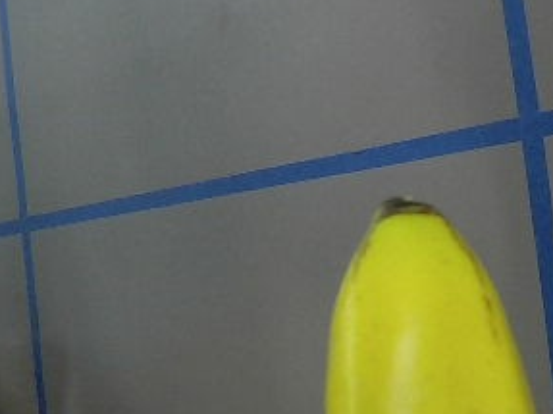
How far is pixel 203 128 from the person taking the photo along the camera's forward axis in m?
0.506

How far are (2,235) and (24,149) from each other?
69mm

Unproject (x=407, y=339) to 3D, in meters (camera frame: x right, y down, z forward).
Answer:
(0.022, 0.023, 0.150)

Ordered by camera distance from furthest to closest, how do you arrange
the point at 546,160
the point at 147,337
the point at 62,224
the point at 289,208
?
the point at 62,224 > the point at 147,337 > the point at 289,208 > the point at 546,160

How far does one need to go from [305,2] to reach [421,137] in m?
0.099

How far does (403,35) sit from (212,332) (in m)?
0.205

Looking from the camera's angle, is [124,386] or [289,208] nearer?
[289,208]

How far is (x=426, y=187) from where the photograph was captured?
0.399 m

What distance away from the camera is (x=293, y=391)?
46.6cm

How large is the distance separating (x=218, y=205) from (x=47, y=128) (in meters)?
0.177

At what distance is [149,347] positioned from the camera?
552mm

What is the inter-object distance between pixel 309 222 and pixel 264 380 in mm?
93

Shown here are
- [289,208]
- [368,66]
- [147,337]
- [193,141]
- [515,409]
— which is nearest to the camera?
[515,409]

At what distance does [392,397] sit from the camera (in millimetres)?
147

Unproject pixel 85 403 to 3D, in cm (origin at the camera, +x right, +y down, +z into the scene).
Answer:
(-12.4, 12.9, 60.3)

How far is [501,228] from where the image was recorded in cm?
37.3

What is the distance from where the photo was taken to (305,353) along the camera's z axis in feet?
1.506

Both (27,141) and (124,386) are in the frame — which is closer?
(124,386)

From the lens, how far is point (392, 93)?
1.350 ft

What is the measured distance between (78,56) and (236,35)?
0.148 m

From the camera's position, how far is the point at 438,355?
0.148 m

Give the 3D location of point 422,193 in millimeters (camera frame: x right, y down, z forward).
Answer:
(67, -6, 401)

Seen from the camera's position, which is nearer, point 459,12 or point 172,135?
point 459,12
